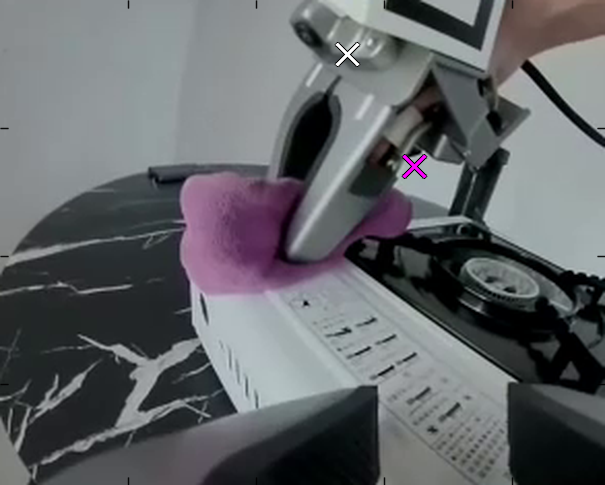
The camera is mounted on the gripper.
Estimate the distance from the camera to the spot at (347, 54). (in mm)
128 mm.
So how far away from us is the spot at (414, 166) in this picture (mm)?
1010 mm.
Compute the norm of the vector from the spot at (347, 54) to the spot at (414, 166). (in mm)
968 mm.
